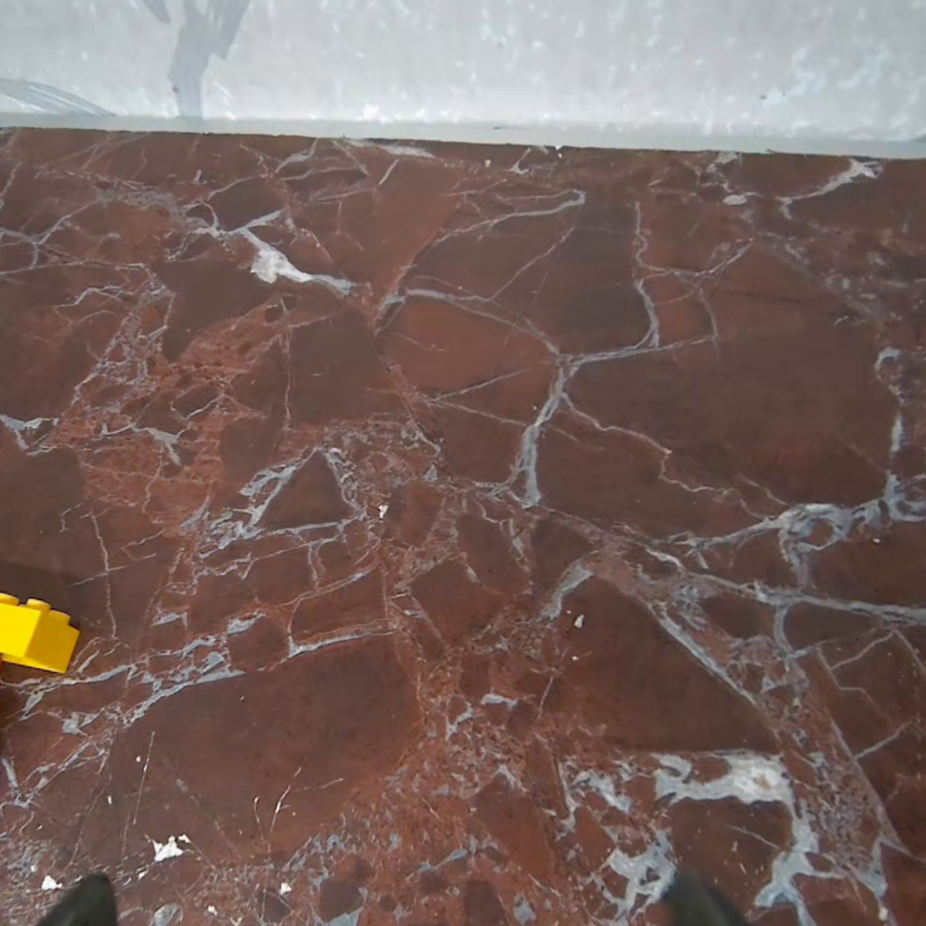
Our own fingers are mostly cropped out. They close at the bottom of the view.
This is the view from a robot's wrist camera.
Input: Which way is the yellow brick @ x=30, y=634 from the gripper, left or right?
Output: left
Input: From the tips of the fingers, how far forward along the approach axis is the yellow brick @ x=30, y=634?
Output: 16.4 cm
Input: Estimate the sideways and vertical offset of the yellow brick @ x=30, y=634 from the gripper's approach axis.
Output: left by 15.4 cm, then down by 6.9 cm
